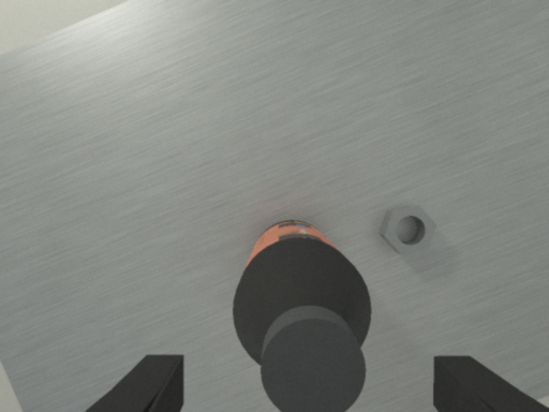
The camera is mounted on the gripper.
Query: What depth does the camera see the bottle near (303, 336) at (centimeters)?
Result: 11 cm from the camera.
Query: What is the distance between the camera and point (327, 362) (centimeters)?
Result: That's 11 cm.
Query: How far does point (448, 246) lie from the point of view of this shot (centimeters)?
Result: Roughly 30 cm from the viewpoint.
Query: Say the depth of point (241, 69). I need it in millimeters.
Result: About 295 mm.
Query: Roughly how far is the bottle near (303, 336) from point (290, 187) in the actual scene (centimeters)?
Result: ~19 cm
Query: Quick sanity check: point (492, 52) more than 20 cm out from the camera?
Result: yes
